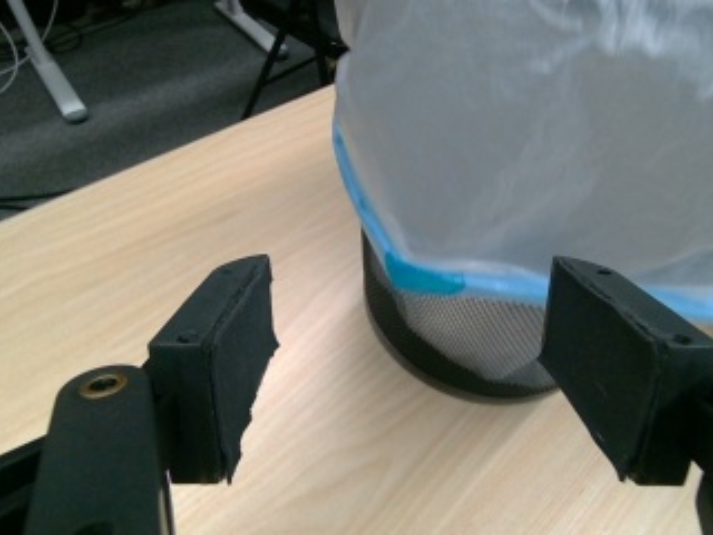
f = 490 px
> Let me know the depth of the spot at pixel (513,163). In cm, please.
15.4
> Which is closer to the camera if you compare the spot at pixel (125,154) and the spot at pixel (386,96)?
spot at pixel (386,96)
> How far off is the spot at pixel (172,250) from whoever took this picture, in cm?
40.5
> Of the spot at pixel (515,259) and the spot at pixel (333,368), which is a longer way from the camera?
spot at pixel (333,368)
